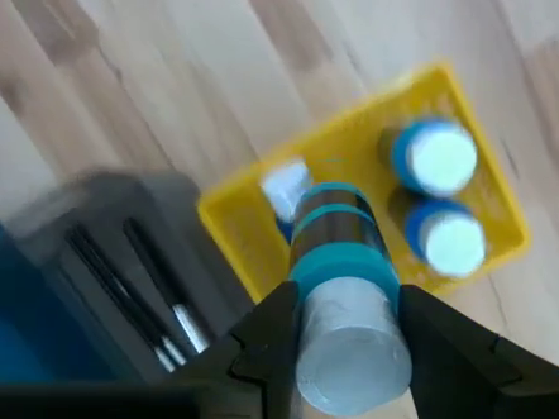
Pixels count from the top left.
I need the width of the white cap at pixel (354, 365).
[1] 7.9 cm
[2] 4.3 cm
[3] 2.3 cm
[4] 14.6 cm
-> 3
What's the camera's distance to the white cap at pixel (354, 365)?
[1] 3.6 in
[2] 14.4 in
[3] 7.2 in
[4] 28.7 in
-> 1
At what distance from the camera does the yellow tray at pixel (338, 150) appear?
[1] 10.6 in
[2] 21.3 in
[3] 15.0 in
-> 1
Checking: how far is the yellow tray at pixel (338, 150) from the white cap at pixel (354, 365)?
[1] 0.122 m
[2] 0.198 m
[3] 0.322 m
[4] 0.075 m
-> 2
